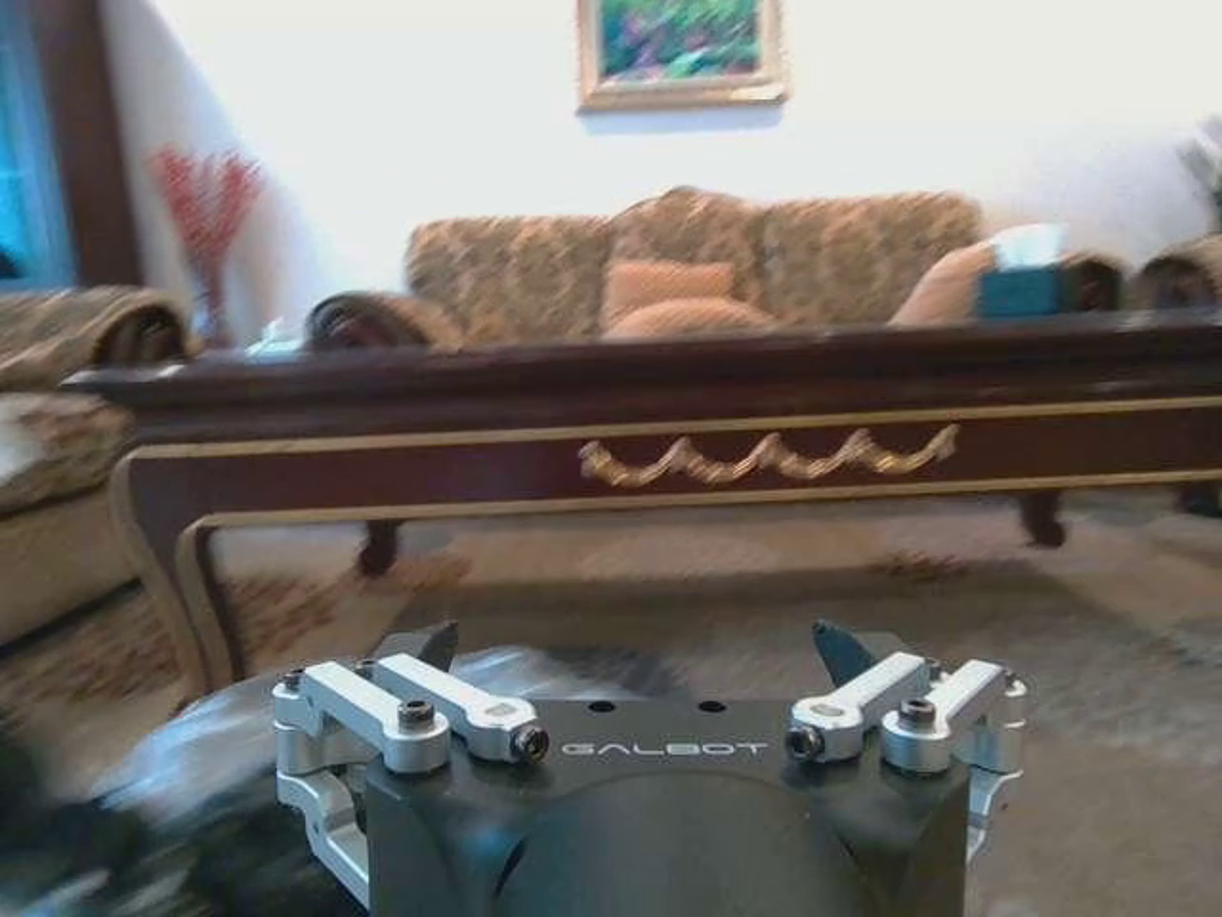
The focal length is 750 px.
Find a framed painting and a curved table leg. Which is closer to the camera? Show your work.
Framed painting: at (652, 52), depth ~ 282.8 cm
Curved table leg: at (1041, 520), depth ~ 166.5 cm
Depths: 166.5 < 282.8
Closer to the camera: curved table leg
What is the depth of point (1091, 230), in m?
2.885
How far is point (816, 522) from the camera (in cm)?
195.6
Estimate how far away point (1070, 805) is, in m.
0.798
